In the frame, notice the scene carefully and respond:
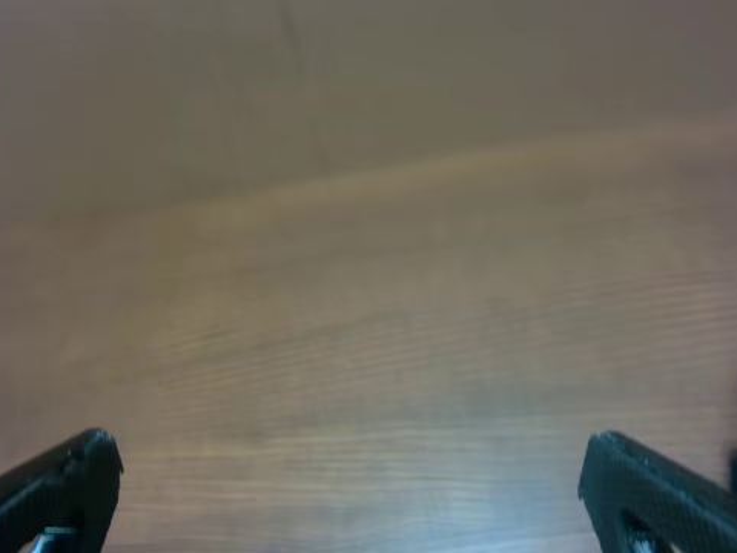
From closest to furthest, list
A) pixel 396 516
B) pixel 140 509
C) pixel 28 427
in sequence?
pixel 396 516 < pixel 140 509 < pixel 28 427

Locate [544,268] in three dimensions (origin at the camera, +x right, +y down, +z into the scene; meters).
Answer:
(0.161, -0.008, 0.465)

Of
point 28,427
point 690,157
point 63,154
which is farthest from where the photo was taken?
point 63,154

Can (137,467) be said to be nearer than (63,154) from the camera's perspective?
Yes

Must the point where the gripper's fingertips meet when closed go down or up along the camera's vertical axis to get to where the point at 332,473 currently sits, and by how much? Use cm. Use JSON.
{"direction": "down", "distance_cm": 10.8}

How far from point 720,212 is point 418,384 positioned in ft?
1.085

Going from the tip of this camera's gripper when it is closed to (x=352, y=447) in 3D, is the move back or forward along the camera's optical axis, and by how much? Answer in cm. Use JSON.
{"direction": "forward", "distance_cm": 27.7}

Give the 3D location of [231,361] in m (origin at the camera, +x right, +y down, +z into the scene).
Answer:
(-0.127, 0.079, 0.456)

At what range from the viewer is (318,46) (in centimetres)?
54.0

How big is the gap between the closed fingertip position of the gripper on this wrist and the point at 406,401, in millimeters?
305

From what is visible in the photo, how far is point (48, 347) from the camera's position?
51.5 centimetres

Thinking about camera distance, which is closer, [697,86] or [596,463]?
[596,463]

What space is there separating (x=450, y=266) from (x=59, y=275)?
19.05 inches

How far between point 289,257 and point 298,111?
0.598 ft

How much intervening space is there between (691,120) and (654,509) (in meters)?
0.650

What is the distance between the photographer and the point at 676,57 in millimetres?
554

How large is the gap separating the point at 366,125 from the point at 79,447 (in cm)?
57.0

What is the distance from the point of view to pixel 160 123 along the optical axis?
0.600 m

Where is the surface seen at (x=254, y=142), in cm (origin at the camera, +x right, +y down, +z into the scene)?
(-14.4, -16.9, 62.0)

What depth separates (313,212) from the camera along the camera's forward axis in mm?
599

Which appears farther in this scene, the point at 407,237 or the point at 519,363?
the point at 407,237

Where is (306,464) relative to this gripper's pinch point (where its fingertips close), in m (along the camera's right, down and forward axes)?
(-0.043, 0.105, 0.274)

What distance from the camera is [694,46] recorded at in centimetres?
54.5

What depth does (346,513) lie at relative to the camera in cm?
33.7

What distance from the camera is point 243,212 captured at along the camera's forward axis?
62.8 cm

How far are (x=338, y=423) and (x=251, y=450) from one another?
0.071 metres

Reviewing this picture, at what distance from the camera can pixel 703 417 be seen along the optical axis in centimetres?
33.9
